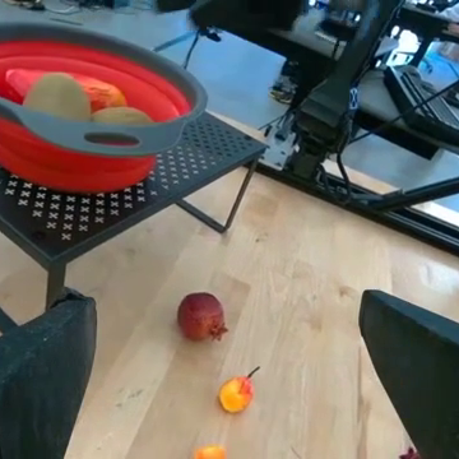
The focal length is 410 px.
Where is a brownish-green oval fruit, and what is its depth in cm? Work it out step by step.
Position in the image: (56, 97)
Edge pixels: (31, 86), (90, 103)
Size in the image = √((90 - 31)² + (103 - 86)²) = 61 px
True size ≈ 4.3 cm
Distance from the camera = focal length × true size / size in the image = 410 × 4.3 / 61 = 28.9 cm
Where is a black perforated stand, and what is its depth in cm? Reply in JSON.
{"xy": [56, 223], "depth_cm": 29.5}
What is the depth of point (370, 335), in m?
0.102
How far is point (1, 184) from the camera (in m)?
0.313
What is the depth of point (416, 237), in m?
0.696
